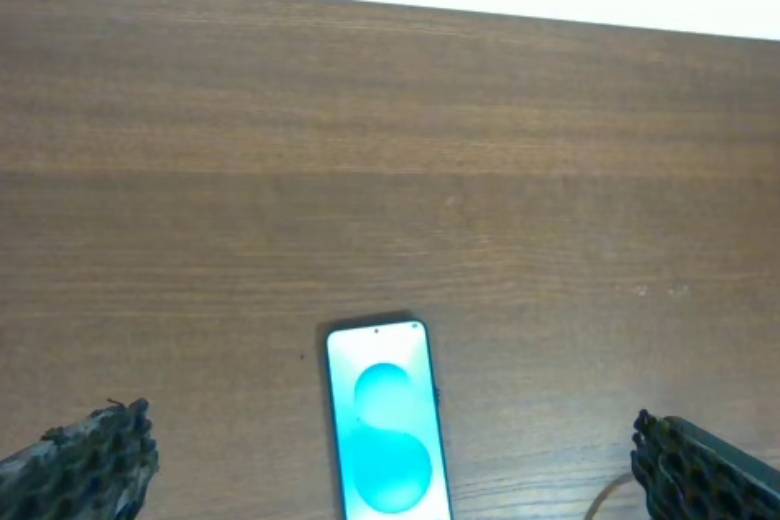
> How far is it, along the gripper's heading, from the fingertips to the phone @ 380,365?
about 9.4 inches
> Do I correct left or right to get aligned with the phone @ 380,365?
left
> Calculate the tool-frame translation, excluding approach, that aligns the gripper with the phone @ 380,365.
left by 0.7 inches and down by 6.7 inches
